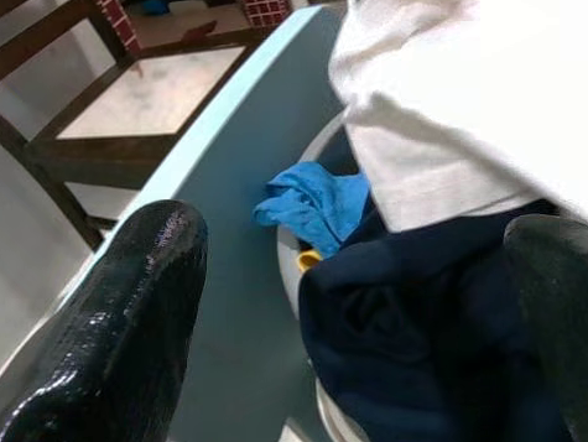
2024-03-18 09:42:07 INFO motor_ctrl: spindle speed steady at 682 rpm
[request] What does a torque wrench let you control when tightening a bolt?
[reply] The tightening torque applied
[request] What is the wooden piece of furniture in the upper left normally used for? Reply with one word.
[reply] Sitting
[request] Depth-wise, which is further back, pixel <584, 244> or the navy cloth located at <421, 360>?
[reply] The navy cloth located at <421, 360>.
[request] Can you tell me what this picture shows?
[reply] Between two dark gripper fingers, white, navy and bright blue fabrics sit in and over a round pale container beside a blue-grey panel, with a wooden chair in the background.
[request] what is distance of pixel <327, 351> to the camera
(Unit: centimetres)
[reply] 23.3 cm.
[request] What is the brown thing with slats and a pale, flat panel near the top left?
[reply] It is a wooden chair with a light-coloured seat.
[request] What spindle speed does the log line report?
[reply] 682 rpm
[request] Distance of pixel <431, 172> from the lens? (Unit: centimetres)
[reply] 19.8 cm.
